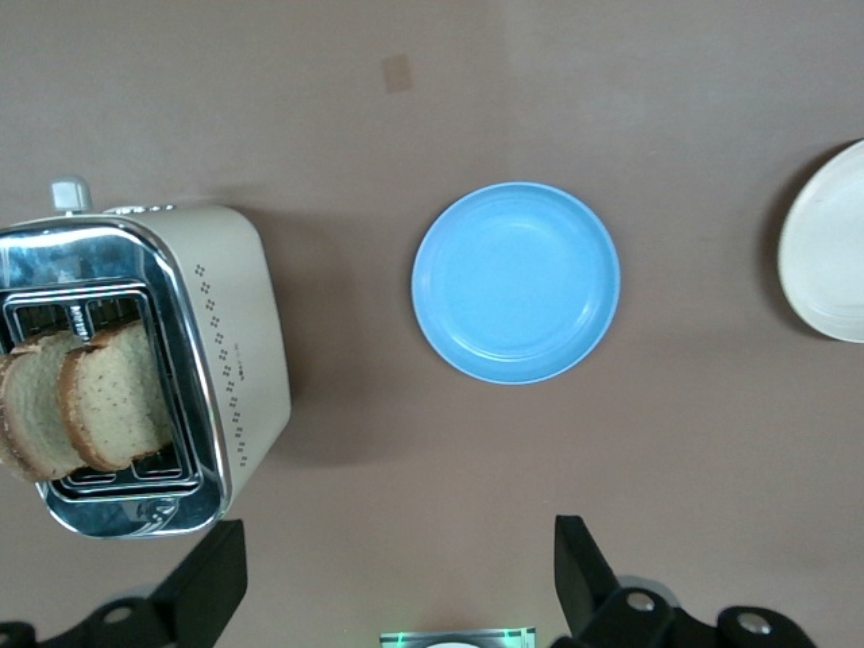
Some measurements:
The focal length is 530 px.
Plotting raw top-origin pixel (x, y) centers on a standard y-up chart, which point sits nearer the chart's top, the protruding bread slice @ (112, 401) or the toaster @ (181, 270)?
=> The protruding bread slice.
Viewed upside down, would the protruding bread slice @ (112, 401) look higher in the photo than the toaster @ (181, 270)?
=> Yes.
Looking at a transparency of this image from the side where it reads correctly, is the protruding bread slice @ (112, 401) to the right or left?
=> Left.
